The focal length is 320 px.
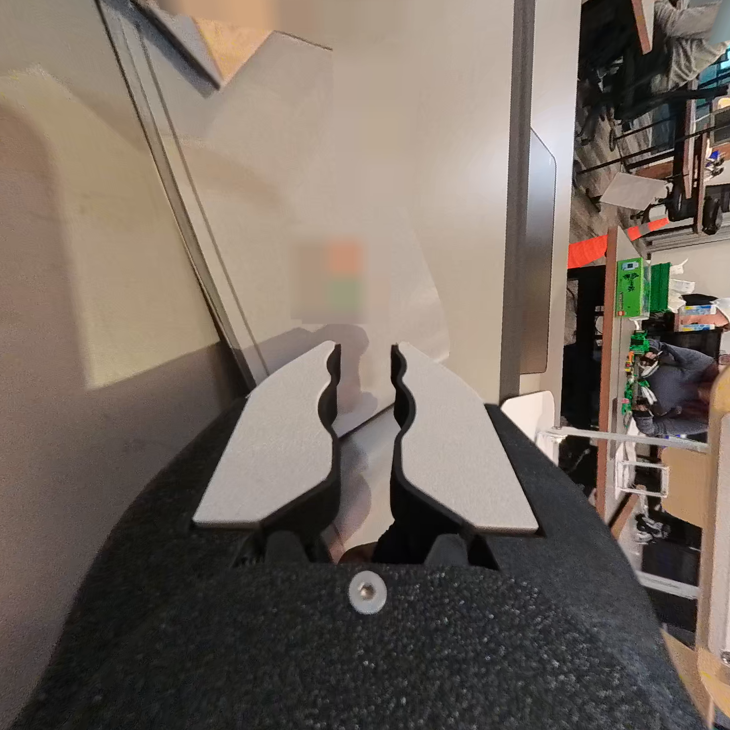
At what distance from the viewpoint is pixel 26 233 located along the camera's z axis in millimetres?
95

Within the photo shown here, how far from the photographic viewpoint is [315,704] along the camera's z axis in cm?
3.9

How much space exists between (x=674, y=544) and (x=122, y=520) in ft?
8.473

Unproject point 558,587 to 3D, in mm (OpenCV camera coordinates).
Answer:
(33, 38, 55)

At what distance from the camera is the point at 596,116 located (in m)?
3.028

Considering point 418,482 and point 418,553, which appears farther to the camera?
point 418,553

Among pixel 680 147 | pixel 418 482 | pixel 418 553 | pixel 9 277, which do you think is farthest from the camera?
pixel 680 147

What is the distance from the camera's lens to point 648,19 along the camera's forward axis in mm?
1589

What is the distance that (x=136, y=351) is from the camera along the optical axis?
114mm

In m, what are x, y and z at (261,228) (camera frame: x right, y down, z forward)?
(-0.044, -0.058, 0.137)

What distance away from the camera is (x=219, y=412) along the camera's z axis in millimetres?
134

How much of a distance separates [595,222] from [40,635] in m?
4.877

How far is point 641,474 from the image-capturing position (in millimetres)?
1742

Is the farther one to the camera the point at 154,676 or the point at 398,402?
the point at 398,402

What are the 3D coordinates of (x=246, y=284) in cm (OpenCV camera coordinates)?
(-4.8, -3.2, 13.1)

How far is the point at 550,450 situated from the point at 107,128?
472mm

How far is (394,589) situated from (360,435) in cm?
12.7

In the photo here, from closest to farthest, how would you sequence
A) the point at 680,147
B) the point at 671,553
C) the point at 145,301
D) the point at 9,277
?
1. the point at 9,277
2. the point at 145,301
3. the point at 671,553
4. the point at 680,147

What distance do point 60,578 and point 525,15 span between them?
1.710ft

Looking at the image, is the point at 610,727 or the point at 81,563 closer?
the point at 610,727

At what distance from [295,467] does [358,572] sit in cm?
2.8

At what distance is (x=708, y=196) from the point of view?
428.6 centimetres

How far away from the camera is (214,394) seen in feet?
0.436
